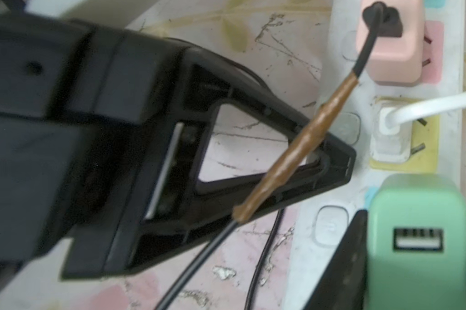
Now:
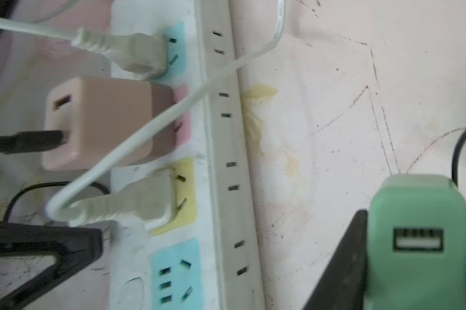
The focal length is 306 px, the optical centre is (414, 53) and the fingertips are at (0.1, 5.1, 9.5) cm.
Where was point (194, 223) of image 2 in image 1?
[432, 174]
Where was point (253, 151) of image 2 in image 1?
[465, 120]
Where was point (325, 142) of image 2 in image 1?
out of view
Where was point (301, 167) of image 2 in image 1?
out of view
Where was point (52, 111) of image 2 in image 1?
out of view
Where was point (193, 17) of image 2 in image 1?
out of view
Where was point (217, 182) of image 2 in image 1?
[460, 142]
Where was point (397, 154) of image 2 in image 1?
out of view
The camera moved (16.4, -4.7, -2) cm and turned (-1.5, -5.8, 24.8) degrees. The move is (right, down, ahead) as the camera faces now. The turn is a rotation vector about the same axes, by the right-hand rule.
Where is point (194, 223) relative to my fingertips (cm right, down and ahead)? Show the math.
In image 1: (432, 174)
Lens distortion: small
With the camera's turn undone = (432, 174) rotated by (1.5, 5.8, -24.8) degrees = (510, 142)
Shift in x = 510 - 194 = 316 px
Pixels from centre = 510 - 414 = 96 px
Depth = (focal length × move right - pixels from centre × move ahead) / shift = (306 × 16.4 - 96 × (-2)) / 316 = (5018.4 - (-192)) / 316 = 5210.4 / 316 = 16.5 cm
Right of the camera ≈ -11.9 cm
Down from the camera ≈ 8.5 cm
From the fingertips = (right, down, depth) - fingertips = (-11.9, 8.5, 16.5) - (0.1, 5.1, 9.5) = (-12.0, 3.4, 7.0) cm
Between the fingers? no
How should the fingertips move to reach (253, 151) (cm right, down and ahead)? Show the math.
In image 1: (465, 120)
Lens distortion: small
With the camera's turn undone = (465, 120) rotated by (1.5, 5.8, -24.8) degrees = (519, 79)
Shift in x = 519 - 253 = 266 px
Pixels from centre = 519 - 414 = 105 px
Depth = (focal length × move right - pixels from centre × move ahead) / shift = (306 × 16.4 - 105 × (-2)) / 266 = (5018.4 - (-210)) / 266 = 5228.4 / 266 = 19.7 cm
Right of the camera ≈ -10.4 cm
Down from the camera ≈ 5.9 cm
From the fingertips = (right, down, depth) - fingertips = (-10.4, 5.9, 19.7) - (0.1, 5.1, 9.5) = (-10.5, 0.8, 10.2) cm
Between the fingers? no
